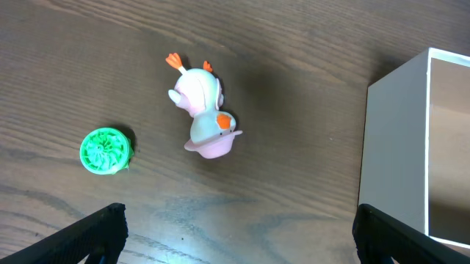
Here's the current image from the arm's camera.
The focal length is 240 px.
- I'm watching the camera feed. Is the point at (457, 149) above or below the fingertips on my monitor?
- Above
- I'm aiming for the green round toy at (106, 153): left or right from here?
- Left
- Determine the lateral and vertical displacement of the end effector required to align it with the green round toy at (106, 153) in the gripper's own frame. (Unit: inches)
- Left 5.5 in, down 2.4 in
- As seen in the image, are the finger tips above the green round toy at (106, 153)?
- No
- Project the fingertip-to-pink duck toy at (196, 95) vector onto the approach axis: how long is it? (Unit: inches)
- 7.1 in
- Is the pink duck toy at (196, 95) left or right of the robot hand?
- Left
